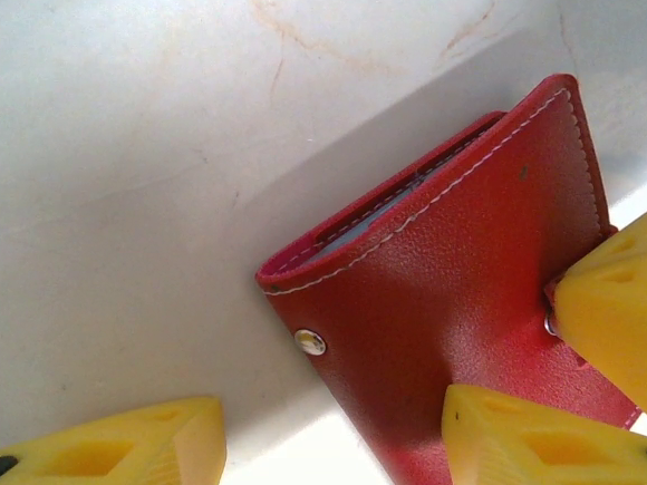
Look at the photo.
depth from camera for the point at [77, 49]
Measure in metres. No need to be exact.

0.07

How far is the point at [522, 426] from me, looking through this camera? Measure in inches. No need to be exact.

3

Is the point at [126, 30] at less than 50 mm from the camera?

no

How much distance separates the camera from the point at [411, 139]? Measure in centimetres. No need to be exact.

10

